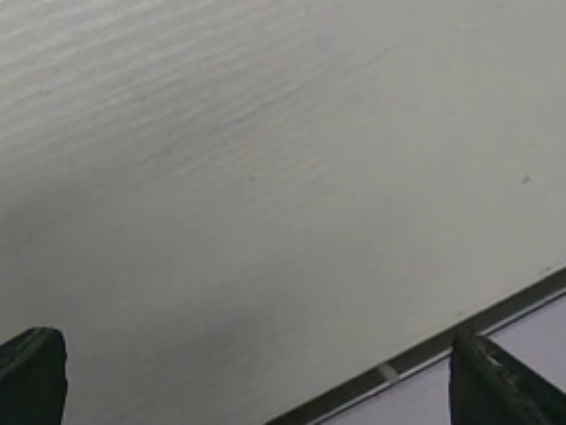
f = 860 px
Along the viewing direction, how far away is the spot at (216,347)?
255 millimetres
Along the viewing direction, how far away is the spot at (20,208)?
226 millimetres
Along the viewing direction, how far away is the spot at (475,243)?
272 millimetres
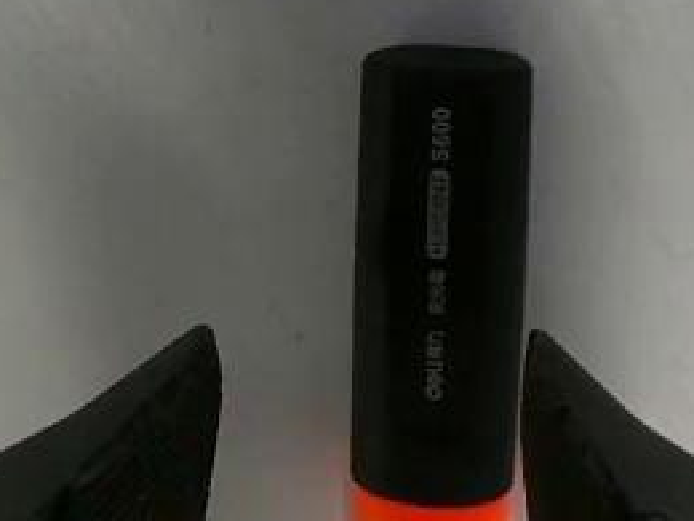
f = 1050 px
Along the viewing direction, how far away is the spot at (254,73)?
157 millimetres
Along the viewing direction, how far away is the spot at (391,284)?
153 millimetres
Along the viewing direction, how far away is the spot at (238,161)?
165 millimetres
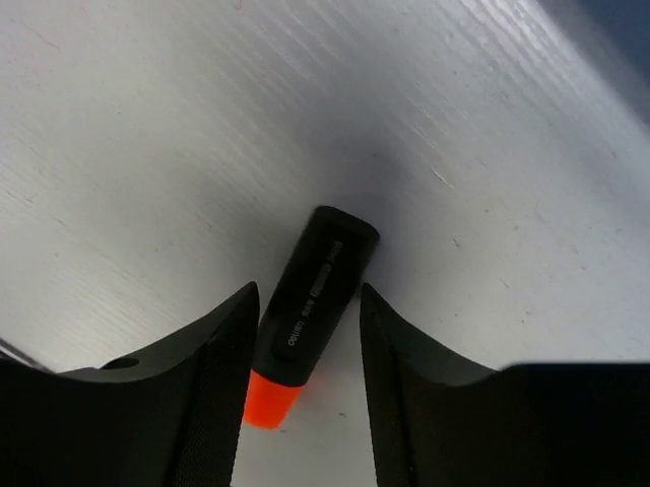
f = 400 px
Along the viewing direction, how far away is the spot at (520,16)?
101 millimetres
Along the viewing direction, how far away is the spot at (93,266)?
166 millimetres
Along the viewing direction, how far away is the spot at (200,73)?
121 millimetres
